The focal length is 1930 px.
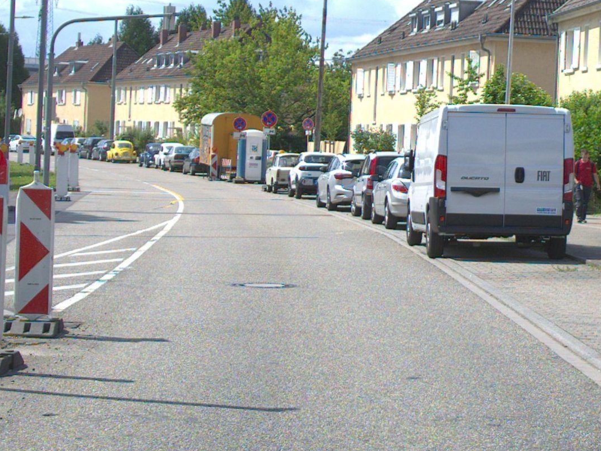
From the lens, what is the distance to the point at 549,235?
27447 millimetres

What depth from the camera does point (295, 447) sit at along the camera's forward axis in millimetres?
9991

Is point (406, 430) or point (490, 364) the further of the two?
point (490, 364)

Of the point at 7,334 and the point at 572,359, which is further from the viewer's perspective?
the point at 572,359

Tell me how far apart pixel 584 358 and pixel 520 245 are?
13.6 m

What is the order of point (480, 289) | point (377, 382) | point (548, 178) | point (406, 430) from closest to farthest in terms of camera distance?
point (406, 430), point (377, 382), point (480, 289), point (548, 178)

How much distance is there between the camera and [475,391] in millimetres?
12441

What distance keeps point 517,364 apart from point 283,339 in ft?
7.60

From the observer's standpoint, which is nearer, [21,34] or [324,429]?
[324,429]

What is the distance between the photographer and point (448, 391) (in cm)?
1243

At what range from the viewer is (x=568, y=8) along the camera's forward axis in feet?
251

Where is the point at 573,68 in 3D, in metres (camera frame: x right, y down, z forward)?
(10.84, -6.19, 76.16)

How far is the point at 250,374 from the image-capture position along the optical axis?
1311cm

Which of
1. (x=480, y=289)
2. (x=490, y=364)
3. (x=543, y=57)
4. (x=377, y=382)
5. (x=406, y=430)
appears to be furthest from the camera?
(x=543, y=57)

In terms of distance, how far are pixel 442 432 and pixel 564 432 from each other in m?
0.67

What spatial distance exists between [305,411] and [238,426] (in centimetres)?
75

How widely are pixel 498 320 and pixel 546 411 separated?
6341mm

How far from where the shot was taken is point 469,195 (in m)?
27.3

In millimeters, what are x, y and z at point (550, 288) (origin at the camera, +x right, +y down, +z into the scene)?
(2859, 720, 22048)

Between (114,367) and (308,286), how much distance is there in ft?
28.3

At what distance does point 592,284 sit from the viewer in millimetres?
22803

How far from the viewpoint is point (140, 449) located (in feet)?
32.9

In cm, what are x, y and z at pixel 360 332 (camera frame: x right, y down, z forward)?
(51, 90, 1634)
